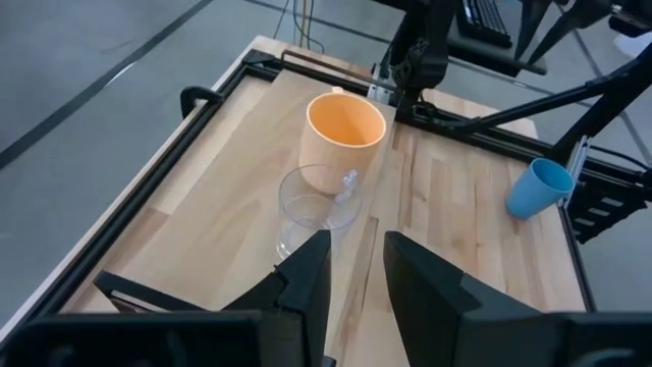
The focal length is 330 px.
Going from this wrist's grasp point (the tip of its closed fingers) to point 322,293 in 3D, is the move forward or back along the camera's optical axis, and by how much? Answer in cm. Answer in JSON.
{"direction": "back", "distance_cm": 3.0}

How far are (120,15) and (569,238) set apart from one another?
2.79 m

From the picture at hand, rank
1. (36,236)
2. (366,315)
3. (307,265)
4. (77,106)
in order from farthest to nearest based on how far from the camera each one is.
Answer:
(77,106), (36,236), (366,315), (307,265)

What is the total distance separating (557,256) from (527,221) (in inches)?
3.08

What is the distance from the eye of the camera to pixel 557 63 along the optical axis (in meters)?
2.73

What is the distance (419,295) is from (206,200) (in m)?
0.32

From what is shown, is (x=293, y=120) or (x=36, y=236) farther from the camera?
(x=36, y=236)

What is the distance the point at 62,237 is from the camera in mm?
1264

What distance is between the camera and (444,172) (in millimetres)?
675

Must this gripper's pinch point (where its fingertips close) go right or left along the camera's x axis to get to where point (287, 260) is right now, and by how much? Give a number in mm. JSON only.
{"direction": "left", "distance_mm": 20}

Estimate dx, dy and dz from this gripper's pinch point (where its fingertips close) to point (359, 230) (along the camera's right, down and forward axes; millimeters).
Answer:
(24, 31, 263)

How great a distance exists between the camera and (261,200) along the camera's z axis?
0.37 metres

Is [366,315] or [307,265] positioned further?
[366,315]

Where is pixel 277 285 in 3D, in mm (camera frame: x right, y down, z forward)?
(-11, 20, 68)

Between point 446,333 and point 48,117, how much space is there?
2106 millimetres

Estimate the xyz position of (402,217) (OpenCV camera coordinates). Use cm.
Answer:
(13.1, 5.4, 58.4)

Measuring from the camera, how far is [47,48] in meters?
1.90

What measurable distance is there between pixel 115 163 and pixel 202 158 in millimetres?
1202

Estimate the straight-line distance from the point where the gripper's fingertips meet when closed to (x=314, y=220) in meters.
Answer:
0.24

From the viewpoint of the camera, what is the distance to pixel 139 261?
0.30 metres

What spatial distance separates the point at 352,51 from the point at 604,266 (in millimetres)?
1979

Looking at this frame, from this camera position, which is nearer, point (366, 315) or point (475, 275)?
point (366, 315)

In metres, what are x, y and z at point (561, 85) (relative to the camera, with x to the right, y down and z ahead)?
(1.776, -0.775, 2.487)

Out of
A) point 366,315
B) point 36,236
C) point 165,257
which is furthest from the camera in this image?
point 36,236

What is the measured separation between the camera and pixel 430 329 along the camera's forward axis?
0.231 ft

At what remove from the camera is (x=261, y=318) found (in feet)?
0.12

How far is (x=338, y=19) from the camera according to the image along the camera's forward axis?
264.8 cm
